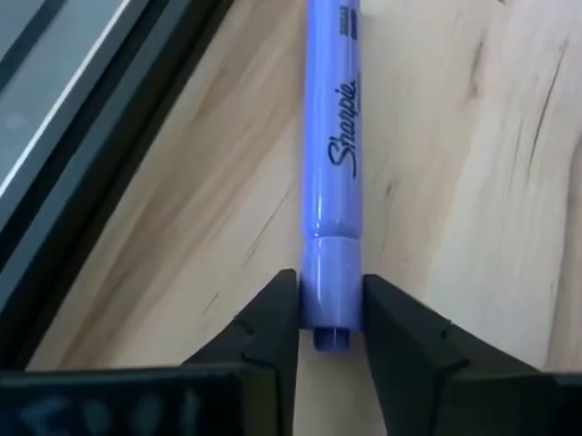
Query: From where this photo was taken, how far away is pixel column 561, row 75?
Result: ~11.3 centimeters
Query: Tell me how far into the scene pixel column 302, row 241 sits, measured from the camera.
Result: ~10.5 centimeters
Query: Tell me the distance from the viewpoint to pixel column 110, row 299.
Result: ~10.5 centimeters
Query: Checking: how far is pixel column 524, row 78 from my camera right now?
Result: ~11.4 centimeters
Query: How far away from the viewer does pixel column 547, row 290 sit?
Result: ~9.6 centimeters
